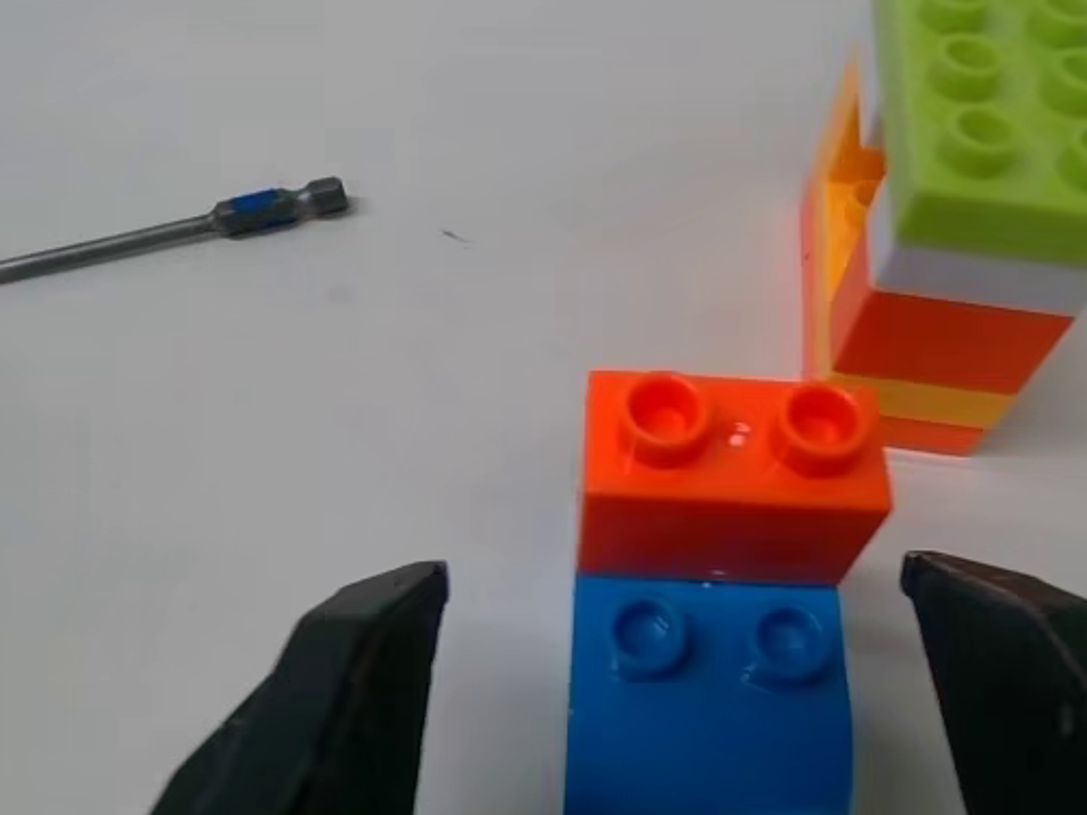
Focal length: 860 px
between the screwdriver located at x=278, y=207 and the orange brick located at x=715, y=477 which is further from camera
the screwdriver
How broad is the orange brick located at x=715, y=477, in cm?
approx. 3.5 centimeters
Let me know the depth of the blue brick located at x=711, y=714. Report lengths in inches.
approx. 4.0 inches
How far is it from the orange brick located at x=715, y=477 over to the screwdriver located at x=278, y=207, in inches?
approx. 4.7 inches
